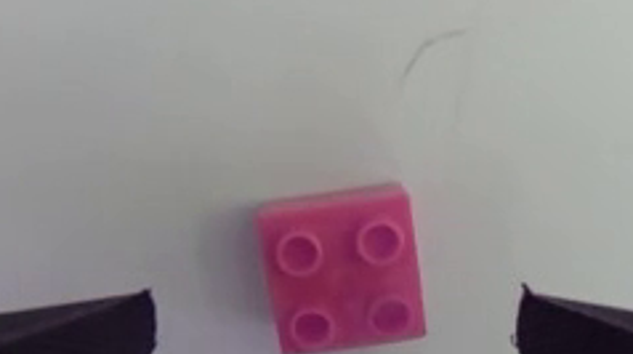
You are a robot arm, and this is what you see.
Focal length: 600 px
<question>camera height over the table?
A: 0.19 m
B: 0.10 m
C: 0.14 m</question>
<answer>C: 0.14 m</answer>
